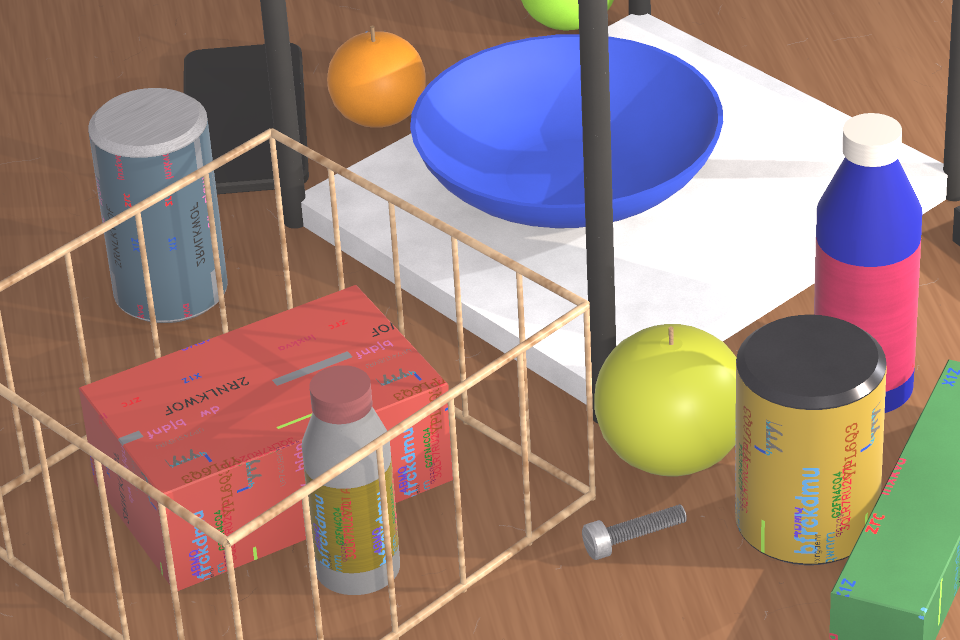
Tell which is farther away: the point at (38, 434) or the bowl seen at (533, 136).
The bowl seen at (533, 136)
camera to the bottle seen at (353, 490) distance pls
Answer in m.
Roughly 1.48 metres
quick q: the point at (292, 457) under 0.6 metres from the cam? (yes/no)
No
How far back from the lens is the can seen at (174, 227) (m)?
Roughly 1.67 metres
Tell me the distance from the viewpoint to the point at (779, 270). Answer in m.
Roughly 1.69 metres
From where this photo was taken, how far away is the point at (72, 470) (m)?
Roughly 1.61 metres
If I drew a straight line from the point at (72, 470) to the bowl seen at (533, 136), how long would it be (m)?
Roughly 0.37 metres
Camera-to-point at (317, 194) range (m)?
Roughly 1.78 metres
